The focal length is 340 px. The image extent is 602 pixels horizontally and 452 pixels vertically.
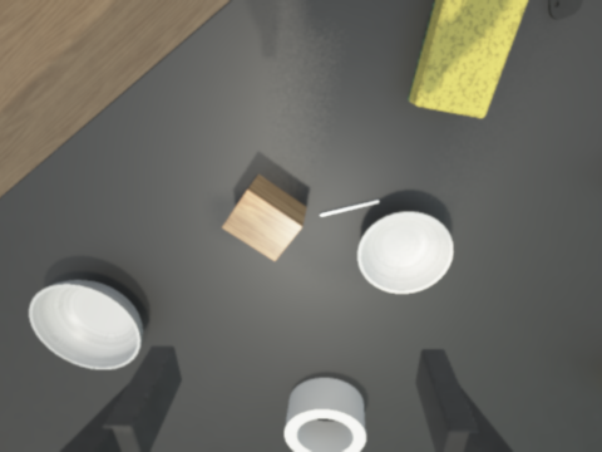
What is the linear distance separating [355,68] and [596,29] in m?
0.198

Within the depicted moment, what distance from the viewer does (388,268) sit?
0.376 meters

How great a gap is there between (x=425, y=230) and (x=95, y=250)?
0.378 m

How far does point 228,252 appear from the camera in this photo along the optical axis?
39.8 cm

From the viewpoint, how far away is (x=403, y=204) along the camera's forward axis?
1.149ft

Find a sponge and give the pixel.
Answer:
[464,54]

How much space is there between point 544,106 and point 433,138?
100 mm

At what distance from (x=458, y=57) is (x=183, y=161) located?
26.8 cm

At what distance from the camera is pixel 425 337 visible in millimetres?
423

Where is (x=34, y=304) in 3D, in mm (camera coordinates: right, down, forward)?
(-307, 91, 412)

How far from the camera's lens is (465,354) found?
16.89 inches

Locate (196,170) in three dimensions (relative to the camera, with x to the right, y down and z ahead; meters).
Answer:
(-0.107, -0.057, 0.358)

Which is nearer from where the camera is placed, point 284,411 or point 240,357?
point 240,357

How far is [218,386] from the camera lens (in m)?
0.498

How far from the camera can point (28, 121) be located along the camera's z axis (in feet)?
3.855

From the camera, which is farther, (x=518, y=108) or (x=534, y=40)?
(x=518, y=108)

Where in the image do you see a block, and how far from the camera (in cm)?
(266, 219), 32.0 cm

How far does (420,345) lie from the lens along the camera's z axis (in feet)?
1.411

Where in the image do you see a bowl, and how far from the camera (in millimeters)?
(405, 252), 370 millimeters
